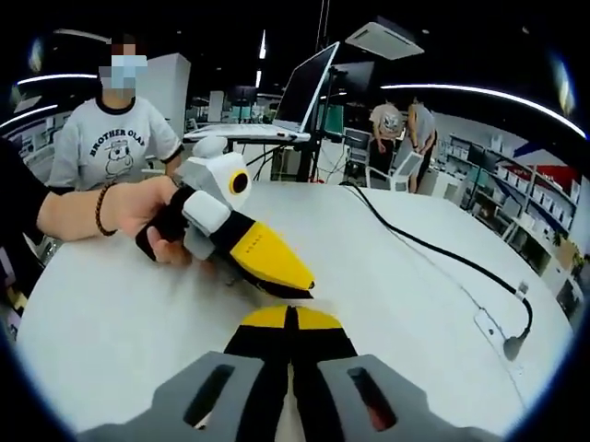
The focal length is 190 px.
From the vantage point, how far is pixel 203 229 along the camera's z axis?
0.387 feet

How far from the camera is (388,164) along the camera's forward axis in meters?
2.215

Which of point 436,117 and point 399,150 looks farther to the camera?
point 436,117

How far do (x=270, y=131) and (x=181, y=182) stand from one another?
27.5cm

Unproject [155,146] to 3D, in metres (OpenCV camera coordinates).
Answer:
(-0.557, -0.301, 0.610)

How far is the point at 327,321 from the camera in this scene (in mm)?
90

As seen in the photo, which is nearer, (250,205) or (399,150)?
(250,205)

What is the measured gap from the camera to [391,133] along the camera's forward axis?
208.9 cm

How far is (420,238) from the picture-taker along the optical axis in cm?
30.9

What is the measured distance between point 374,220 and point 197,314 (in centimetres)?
32.6

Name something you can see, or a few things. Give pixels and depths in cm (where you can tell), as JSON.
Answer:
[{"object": "white bench", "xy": [415, 304], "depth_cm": 17.1}, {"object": "black cable", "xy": [453, 255]}]

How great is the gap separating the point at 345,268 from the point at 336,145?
1718 millimetres

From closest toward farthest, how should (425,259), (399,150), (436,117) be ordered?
(425,259) → (399,150) → (436,117)

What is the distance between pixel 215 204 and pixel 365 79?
1.652 m

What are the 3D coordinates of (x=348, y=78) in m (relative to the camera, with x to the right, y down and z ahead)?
(0.478, -1.212, 1.288)

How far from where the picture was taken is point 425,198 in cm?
59.1

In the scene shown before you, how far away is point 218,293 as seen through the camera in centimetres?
16.2

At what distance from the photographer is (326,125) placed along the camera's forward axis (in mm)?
1510
